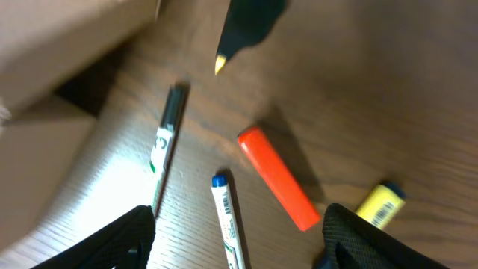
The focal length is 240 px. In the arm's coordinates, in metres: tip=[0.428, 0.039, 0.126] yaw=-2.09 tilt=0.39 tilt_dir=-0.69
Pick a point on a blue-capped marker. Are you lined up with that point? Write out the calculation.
Blue-capped marker: at (221, 193)
Going straight down, the gripper lands at: (227, 164)
Offset right in the image ≈ -0.006 m
Offset up in the image ≈ -0.024 m
Image right, in the arm's axes = (cos(yaw), sin(yaw)) = (cos(-2.09), sin(-2.09)) = (-0.496, -0.868)
Image up, in the arm's axes = (-sin(yaw), cos(yaw)) = (0.868, -0.496)
Move = offset right · image right + offset up · image up = -0.006 · (-0.496, -0.868) + (-0.024) · (0.868, -0.496) = (-0.018, 0.017) m
New position = tip + move = (0.428, 0.039) + (-0.018, 0.017) = (0.410, 0.056) m
Distance to move = √((-0.018)² + 0.017²) = 0.025 m
Lined up (within 0.02 m)? 0.025 ≥ 0.02, so no
